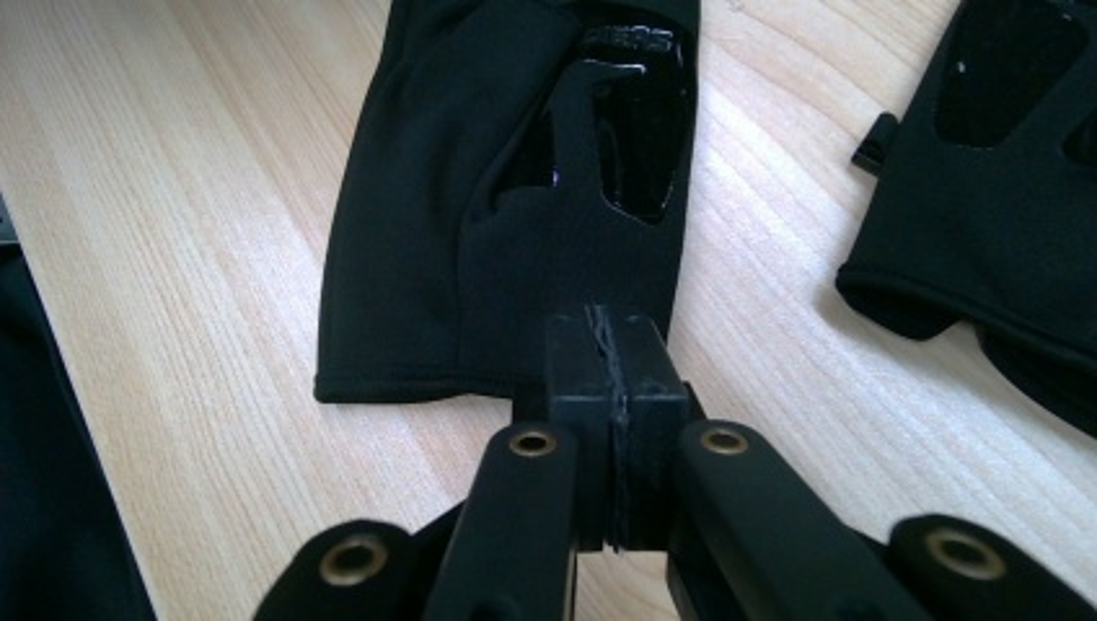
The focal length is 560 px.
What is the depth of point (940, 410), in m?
0.13
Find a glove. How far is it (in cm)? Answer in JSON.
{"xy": [513, 208], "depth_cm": 14.7}
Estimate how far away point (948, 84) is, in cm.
14.6
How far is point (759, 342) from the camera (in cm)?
14.4
